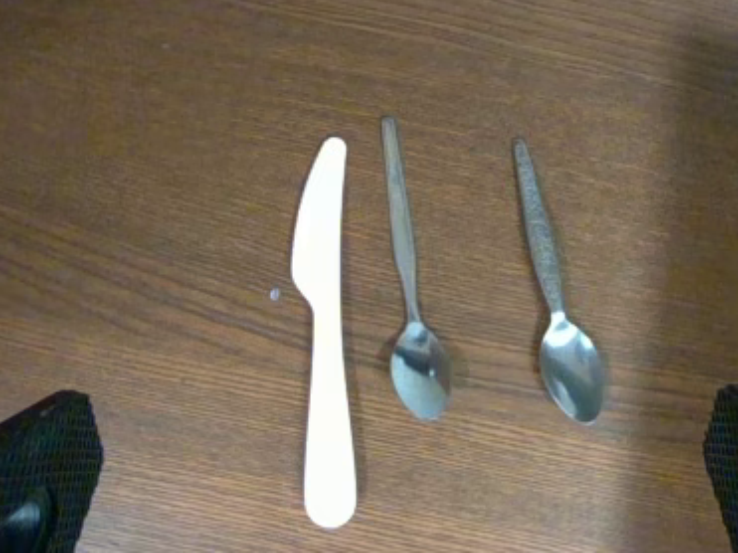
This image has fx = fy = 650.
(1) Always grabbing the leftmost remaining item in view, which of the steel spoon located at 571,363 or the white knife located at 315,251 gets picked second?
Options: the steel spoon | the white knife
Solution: the steel spoon
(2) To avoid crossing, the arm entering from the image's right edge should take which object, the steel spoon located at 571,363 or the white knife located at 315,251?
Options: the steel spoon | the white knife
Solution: the steel spoon
